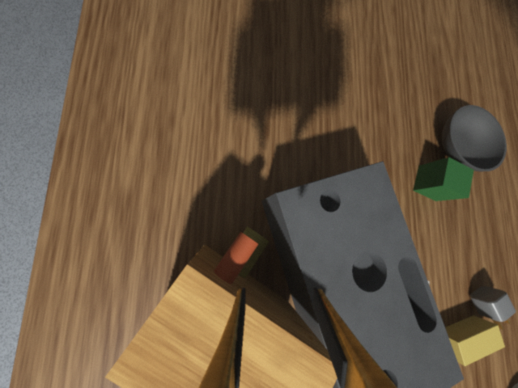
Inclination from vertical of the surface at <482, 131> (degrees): 40
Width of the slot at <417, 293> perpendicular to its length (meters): 0.02
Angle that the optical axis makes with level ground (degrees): 77
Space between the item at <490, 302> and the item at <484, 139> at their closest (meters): 0.15
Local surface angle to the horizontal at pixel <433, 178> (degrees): 90
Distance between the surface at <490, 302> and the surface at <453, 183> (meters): 0.15
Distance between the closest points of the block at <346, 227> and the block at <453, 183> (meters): 0.09
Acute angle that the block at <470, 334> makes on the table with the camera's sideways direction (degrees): 13
